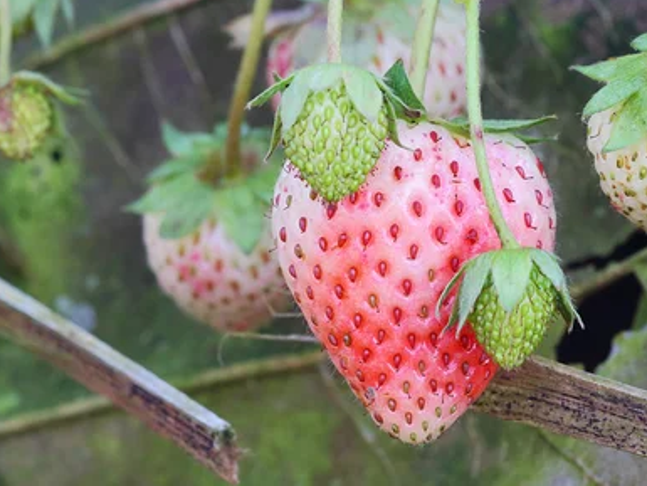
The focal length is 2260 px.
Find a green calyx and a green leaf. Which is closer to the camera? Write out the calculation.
Green calyx: pixel (209, 185), depth ≈ 33.9 cm
Green leaf: pixel (471, 288), depth ≈ 27.3 cm
Comparison: 27.3 < 33.9
Answer: green leaf
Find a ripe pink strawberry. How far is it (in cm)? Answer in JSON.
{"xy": [407, 271], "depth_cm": 28.2}
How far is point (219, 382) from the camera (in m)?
0.363
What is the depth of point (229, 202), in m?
0.336
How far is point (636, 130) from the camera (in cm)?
28.7
